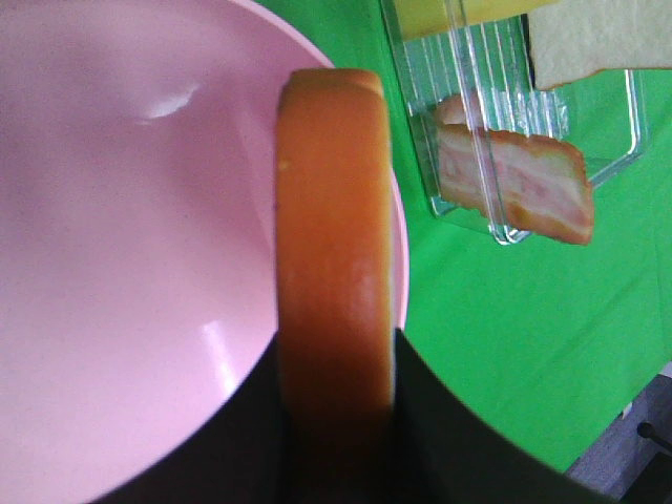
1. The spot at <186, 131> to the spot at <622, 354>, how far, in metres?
0.387 metres
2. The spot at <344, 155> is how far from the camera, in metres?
0.075 metres
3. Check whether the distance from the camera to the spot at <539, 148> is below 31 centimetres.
yep
